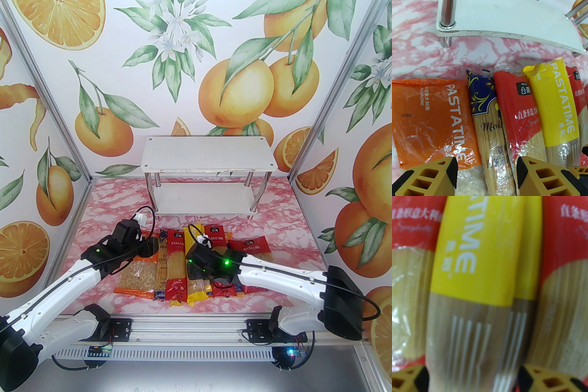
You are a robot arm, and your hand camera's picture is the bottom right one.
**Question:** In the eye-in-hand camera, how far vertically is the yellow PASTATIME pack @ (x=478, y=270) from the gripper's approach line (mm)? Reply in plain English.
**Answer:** It's 61 millimetres up.

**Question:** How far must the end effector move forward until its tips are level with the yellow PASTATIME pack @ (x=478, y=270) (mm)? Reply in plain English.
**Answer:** The yellow PASTATIME pack @ (x=478, y=270) is 26 millimetres ahead.

